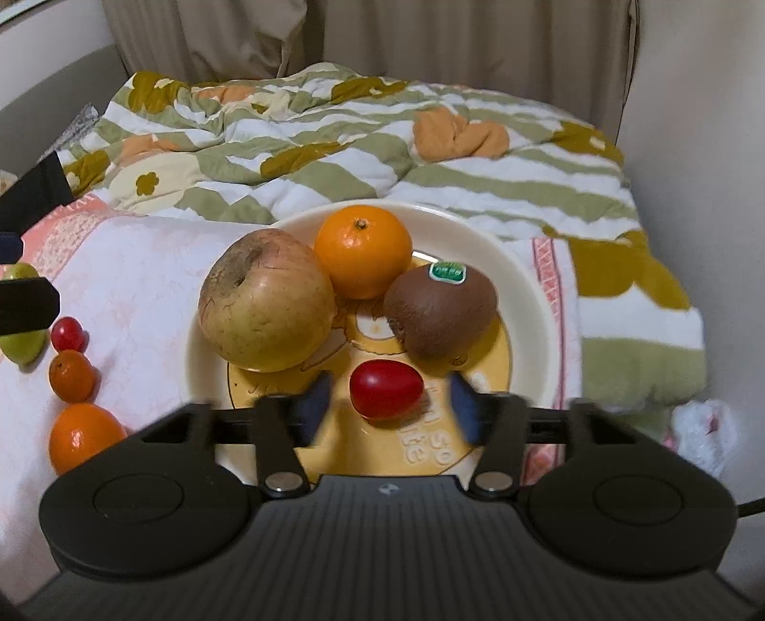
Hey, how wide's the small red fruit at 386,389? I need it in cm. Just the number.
3
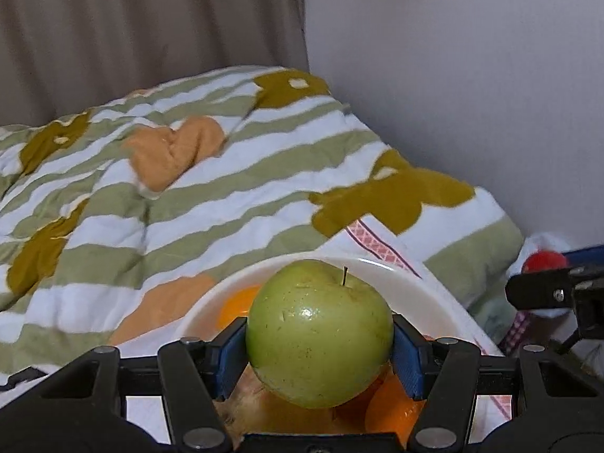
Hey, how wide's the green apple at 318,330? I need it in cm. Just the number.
5
